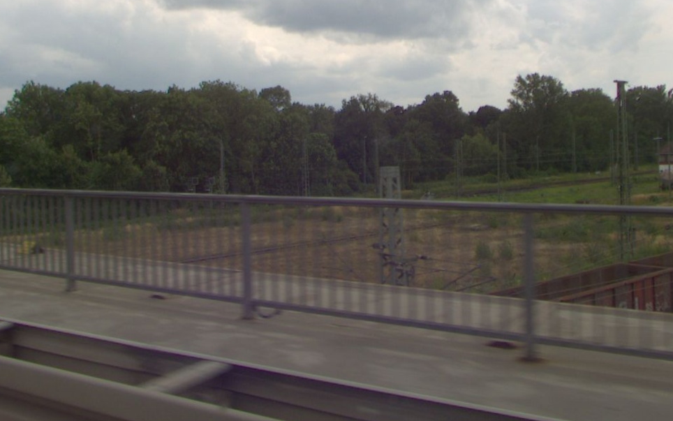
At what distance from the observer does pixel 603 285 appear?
36.9 metres

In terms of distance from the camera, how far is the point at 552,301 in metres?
29.1

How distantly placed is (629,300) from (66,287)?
30868mm

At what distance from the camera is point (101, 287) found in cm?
701

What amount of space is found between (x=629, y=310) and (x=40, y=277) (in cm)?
3063

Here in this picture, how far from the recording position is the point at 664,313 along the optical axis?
1381 inches

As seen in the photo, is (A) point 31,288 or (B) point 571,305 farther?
(B) point 571,305

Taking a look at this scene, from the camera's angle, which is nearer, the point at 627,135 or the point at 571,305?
the point at 571,305

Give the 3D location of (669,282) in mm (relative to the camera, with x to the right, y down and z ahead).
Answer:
(16865, 3447, 35327)

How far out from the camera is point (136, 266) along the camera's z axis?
329 inches

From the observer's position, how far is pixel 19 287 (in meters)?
7.12

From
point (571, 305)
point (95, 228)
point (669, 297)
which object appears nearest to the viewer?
point (95, 228)

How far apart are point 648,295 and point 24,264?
32141mm

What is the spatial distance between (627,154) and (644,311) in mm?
22929

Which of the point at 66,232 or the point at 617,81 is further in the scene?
the point at 617,81

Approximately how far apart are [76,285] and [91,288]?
169mm

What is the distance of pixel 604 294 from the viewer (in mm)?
31657

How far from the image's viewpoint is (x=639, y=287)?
3353cm

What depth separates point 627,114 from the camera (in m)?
53.4

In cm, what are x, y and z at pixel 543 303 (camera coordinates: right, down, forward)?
(850, 361, 2867)

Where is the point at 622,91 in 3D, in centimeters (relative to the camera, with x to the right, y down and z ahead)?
(2229, -904, 5335)

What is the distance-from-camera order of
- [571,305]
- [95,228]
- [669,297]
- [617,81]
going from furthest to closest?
[617,81] > [669,297] > [571,305] > [95,228]

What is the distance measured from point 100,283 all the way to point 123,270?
80 cm
